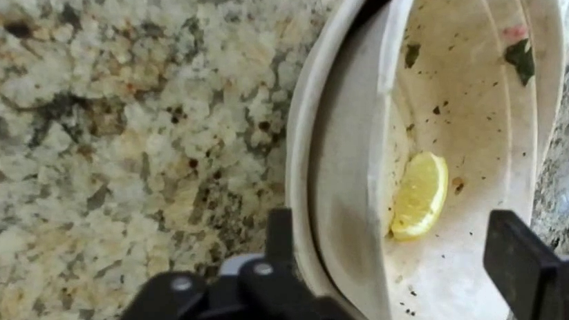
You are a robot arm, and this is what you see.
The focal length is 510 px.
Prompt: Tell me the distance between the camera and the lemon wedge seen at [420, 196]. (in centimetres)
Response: 30.3

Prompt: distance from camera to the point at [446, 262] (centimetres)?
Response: 30.8

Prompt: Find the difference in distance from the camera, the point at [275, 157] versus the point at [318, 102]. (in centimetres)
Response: 7.2

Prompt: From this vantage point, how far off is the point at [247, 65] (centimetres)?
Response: 24.3

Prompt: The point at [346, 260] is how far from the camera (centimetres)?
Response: 19.8

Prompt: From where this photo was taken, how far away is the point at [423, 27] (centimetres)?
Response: 29.7

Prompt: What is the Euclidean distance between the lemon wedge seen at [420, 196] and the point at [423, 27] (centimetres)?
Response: 9.9

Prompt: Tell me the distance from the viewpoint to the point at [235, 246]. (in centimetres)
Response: 26.3

